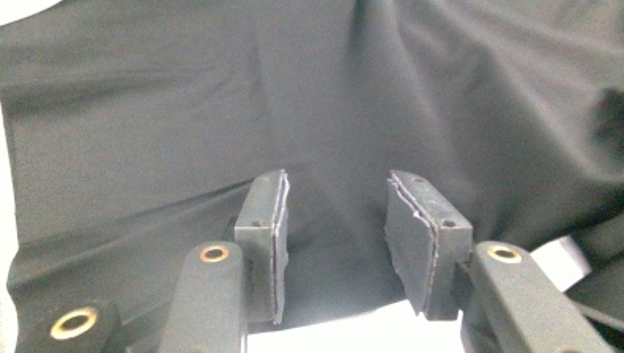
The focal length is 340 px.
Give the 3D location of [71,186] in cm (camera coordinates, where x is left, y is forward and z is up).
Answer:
(9.2, 12.9, -0.4)

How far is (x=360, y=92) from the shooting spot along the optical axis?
0.154 metres

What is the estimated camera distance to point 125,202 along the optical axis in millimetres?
126

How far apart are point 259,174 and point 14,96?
119 mm

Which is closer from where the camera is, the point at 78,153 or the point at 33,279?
the point at 33,279

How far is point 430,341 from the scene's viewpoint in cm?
9.5

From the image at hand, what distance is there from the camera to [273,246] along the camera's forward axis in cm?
7.1

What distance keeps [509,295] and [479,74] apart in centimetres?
13.2

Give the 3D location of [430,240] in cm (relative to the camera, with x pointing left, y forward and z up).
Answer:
(-2.5, 7.3, -1.3)

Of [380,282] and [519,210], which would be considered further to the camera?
[519,210]

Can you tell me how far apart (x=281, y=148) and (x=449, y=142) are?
69mm

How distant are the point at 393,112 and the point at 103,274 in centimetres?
12.1

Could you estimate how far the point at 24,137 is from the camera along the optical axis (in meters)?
0.140

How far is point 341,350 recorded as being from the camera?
105 mm

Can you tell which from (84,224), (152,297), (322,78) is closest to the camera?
(152,297)

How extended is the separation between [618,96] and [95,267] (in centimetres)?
21.9

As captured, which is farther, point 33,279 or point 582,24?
point 582,24

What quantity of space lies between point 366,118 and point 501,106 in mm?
61

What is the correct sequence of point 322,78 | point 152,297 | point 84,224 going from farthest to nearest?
point 322,78 > point 84,224 > point 152,297

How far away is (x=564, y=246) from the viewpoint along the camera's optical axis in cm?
12.4

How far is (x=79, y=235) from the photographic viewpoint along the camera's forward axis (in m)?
0.120

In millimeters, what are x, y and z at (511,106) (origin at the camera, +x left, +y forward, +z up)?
(-88, 152, 31)

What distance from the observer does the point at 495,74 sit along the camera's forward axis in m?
0.161
